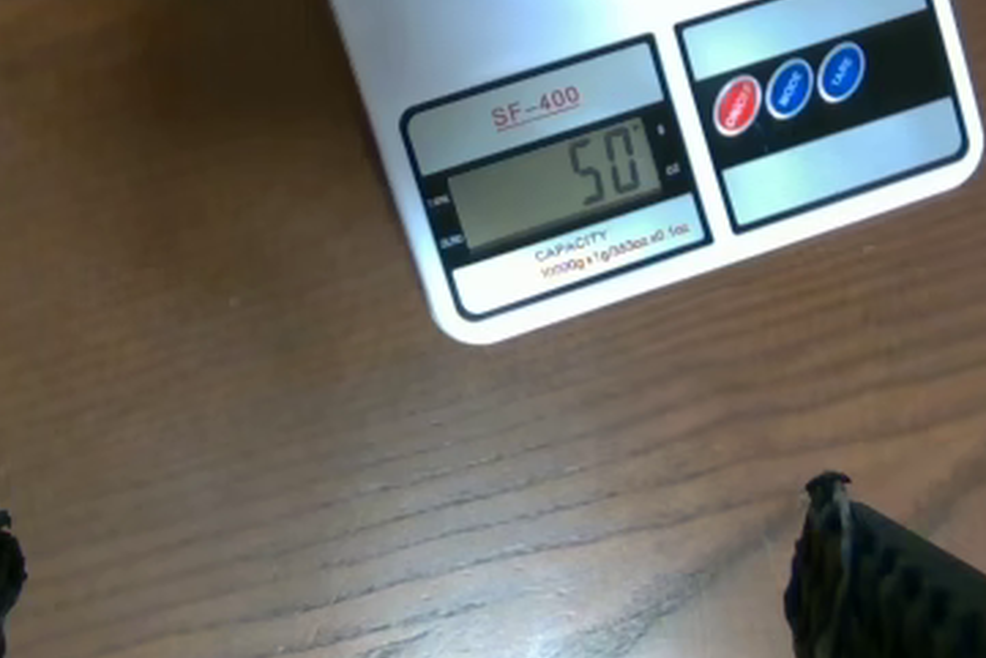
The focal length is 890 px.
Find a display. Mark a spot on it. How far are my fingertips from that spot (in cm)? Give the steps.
Where the fingertips would meet: at (402, 550), depth ≈ 9.5 cm
Display: at (583, 176), depth ≈ 22.1 cm
Ahead = object depth - fingertip depth = 22.1 - 9.5 = 12.6 cm
Right of the fingertips ≈ 4.4 cm
Down from the fingertips ≈ -4.9 cm
Total distance = √(ahead² + right² + down²) = √(12.6² + 4.4² + (-4.9)²) = 14.2 cm
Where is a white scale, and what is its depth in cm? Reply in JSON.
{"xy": [667, 94], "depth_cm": 22.2}
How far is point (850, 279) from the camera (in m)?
0.241
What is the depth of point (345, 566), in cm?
23.0
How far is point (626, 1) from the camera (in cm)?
22.0
